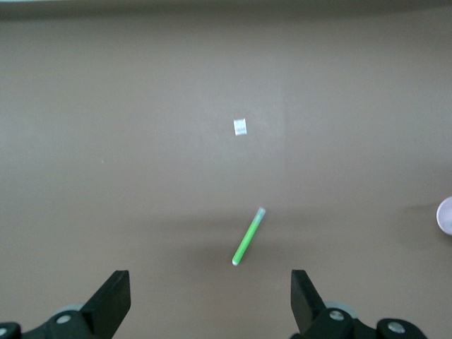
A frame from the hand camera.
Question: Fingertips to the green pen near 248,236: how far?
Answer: 0.415 metres

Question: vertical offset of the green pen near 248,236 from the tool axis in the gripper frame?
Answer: down: 0.107 metres

